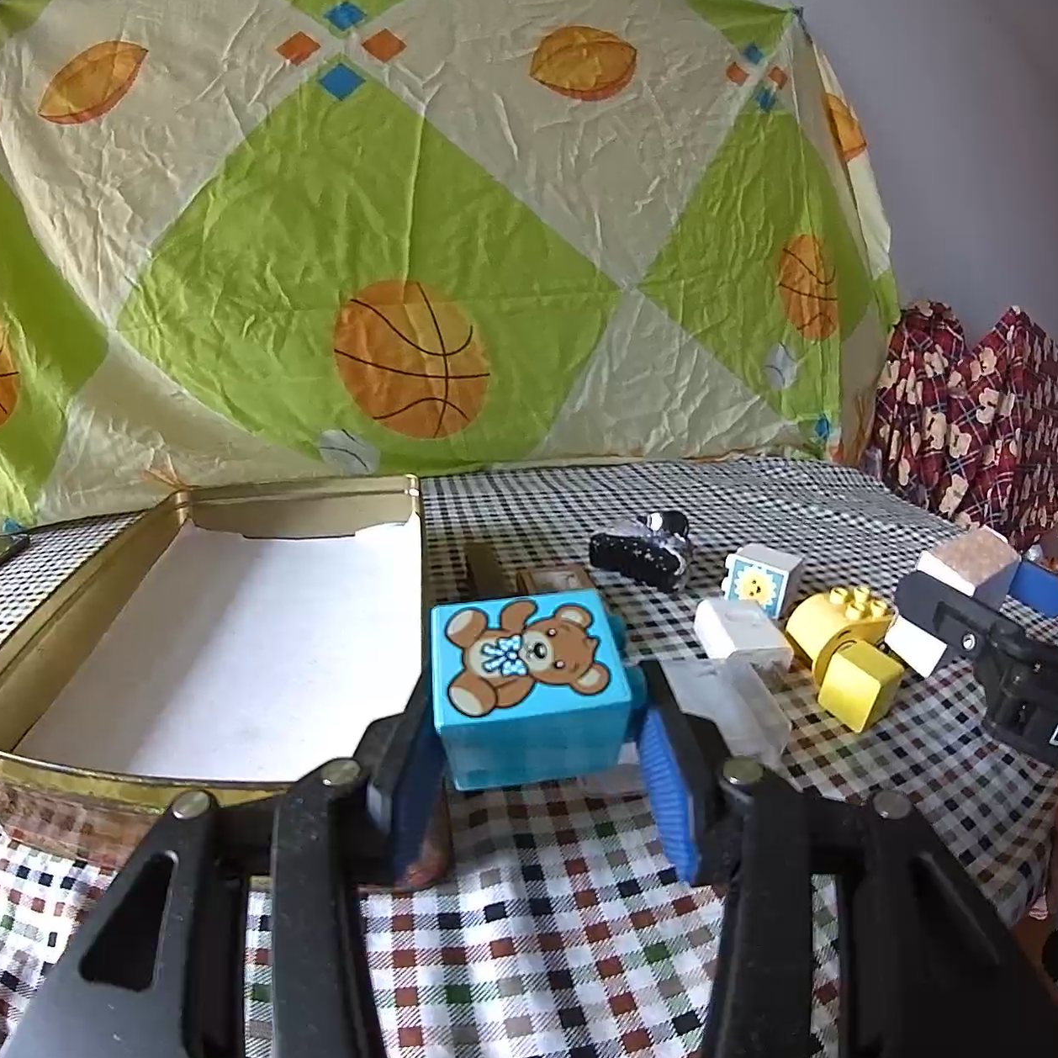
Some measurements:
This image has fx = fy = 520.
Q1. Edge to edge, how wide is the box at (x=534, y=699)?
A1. 3.8 centimetres

